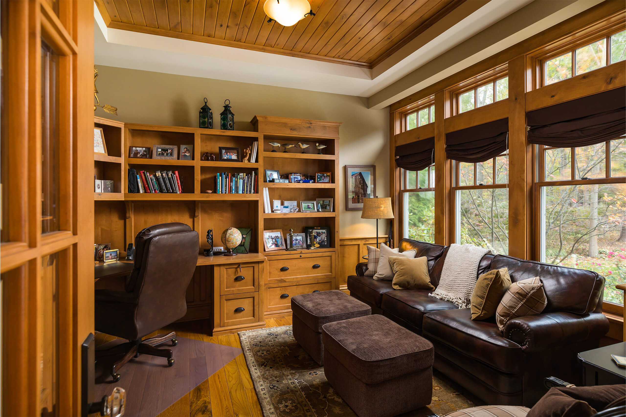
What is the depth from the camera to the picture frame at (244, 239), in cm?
389.3
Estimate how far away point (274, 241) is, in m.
4.05
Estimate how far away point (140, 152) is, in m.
3.48
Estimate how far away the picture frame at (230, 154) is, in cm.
380.1
